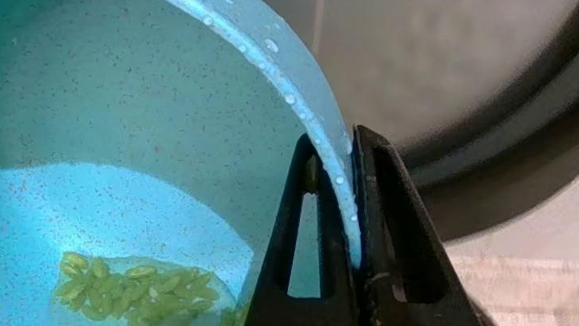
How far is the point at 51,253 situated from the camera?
187 mm

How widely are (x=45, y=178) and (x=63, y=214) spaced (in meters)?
0.01

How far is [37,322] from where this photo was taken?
179 mm

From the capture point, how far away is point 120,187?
186 millimetres

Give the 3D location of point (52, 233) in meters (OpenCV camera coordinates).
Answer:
(-0.086, 0.025, 0.187)

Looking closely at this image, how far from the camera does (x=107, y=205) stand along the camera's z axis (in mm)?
188

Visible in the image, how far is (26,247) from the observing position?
0.600 ft

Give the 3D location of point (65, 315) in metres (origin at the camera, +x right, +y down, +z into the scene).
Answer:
(-0.079, 0.054, 0.182)

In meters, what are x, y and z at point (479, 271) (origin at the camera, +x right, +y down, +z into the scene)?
(0.157, 0.090, 0.422)

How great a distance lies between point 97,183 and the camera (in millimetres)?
186

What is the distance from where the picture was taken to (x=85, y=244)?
19.0cm

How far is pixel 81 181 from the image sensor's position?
7.28 inches

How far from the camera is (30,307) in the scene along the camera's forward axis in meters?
0.18
